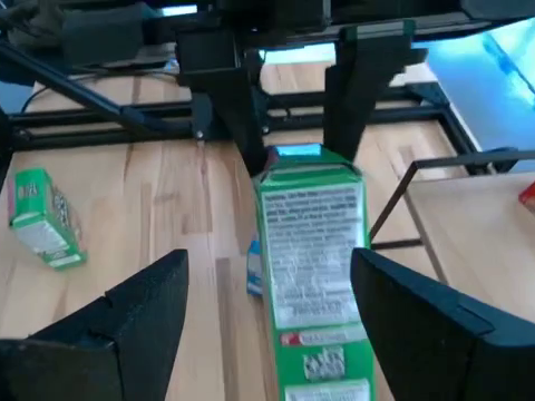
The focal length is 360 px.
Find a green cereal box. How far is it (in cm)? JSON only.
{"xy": [44, 216], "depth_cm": 38.2}
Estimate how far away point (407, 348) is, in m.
0.08
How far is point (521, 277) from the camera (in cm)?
31.5
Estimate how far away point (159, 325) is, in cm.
8.0
